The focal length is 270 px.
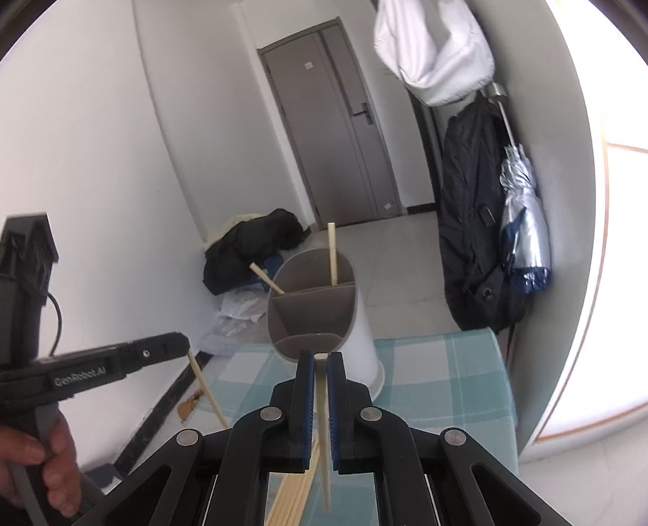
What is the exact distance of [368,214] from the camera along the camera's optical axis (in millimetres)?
2526

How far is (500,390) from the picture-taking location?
0.237 meters

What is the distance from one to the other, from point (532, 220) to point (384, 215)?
7.308 feet

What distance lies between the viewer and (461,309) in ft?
1.526

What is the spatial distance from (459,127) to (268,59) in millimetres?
2510

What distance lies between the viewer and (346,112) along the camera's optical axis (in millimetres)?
2128

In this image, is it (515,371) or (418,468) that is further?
(515,371)

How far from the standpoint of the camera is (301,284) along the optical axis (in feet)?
1.080

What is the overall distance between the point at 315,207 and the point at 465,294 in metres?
2.301

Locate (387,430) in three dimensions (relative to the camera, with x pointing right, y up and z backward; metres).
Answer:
(0.018, -0.046, -0.064)

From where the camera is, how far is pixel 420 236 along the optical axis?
185.6 centimetres

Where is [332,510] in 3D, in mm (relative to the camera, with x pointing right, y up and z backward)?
(9, -229, -175)

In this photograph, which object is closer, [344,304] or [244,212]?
[344,304]

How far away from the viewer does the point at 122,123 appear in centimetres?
86.9

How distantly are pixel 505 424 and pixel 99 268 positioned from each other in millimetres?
1196

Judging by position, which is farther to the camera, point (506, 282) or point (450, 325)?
point (450, 325)

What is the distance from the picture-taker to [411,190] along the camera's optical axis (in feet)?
7.534

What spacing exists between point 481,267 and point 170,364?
1.187 m

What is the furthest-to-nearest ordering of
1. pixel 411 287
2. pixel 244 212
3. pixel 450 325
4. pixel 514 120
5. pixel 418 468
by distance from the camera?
pixel 244 212
pixel 411 287
pixel 450 325
pixel 514 120
pixel 418 468

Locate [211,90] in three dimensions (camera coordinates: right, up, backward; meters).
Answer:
(-0.763, 1.211, -1.488)

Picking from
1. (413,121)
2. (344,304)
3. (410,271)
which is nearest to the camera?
(344,304)

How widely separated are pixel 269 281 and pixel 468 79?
16.12 inches

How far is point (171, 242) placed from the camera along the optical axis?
112.4 centimetres
